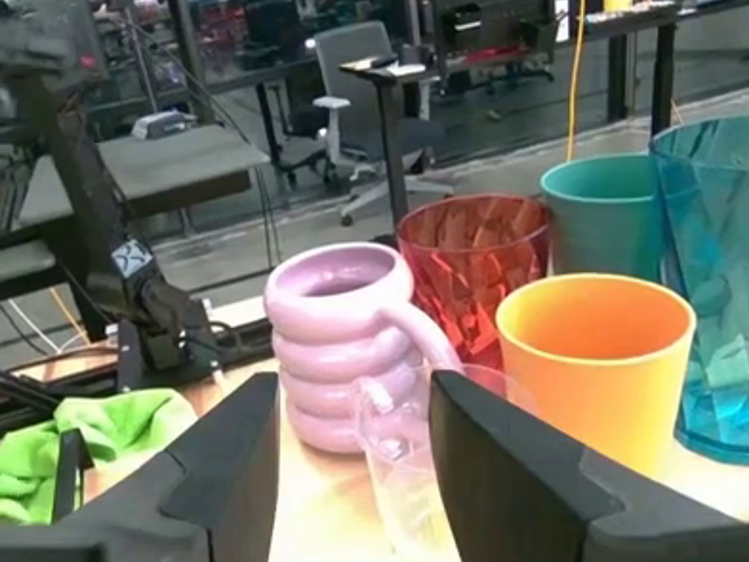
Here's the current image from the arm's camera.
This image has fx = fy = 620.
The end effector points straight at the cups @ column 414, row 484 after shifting 2 in to the right and 5 in down.
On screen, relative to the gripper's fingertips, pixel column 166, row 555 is lower.
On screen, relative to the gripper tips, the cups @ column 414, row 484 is lower.
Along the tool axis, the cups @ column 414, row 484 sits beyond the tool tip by 5 in.
